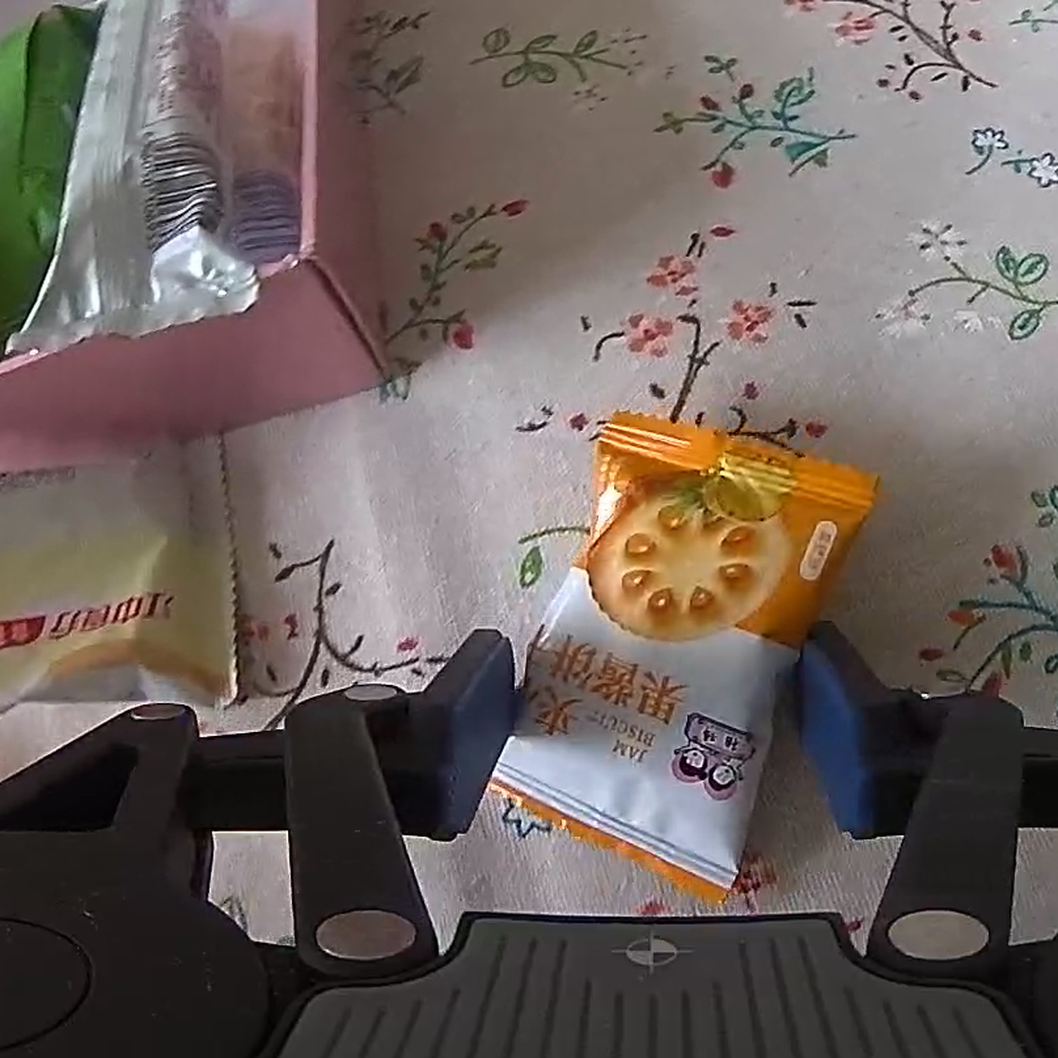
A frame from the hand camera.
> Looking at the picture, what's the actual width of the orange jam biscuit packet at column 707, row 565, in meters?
0.03 m
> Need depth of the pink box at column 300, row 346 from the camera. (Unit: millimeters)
179 mm
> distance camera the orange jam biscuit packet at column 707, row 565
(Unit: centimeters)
14 cm
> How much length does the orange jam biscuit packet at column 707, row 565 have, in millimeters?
62 mm
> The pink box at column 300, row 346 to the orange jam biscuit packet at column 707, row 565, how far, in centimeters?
9 cm
